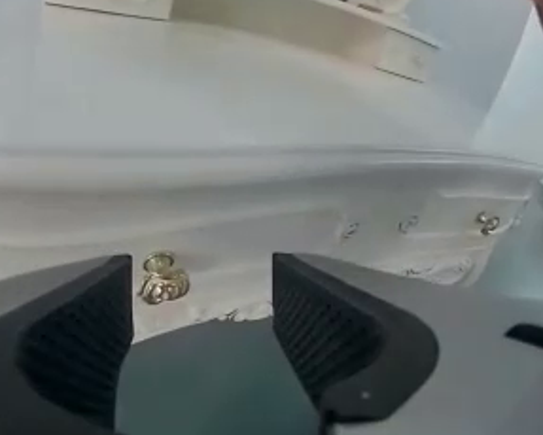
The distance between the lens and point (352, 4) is 38 cm.
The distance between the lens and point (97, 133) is 11 cm.
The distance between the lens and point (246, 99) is 19 cm.
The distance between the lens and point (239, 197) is 15 cm.
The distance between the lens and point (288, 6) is 36 cm.
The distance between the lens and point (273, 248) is 21 cm.
